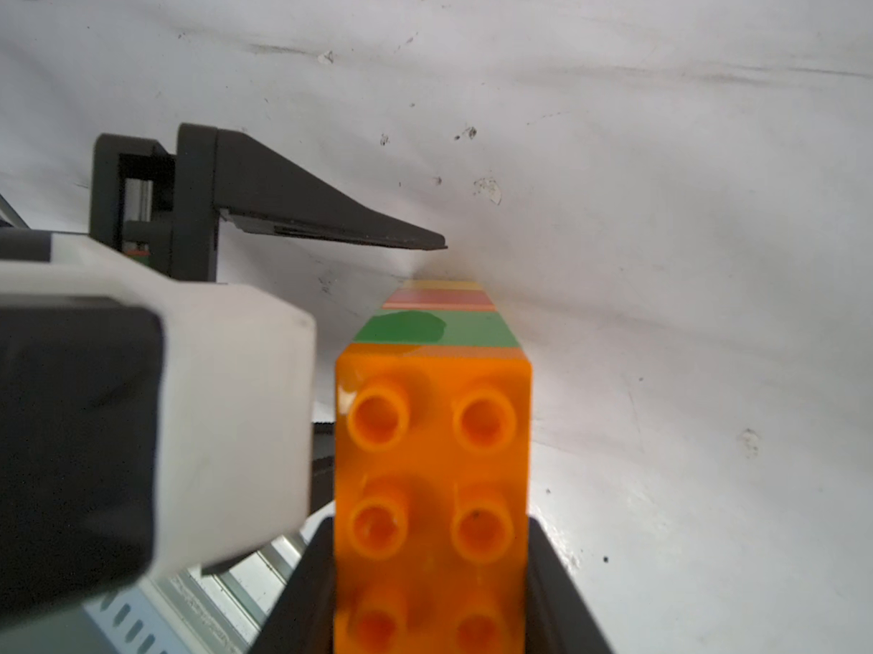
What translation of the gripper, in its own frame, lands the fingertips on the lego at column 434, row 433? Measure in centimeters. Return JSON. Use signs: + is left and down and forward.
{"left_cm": 0.0, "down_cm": -3.4, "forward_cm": -0.4}
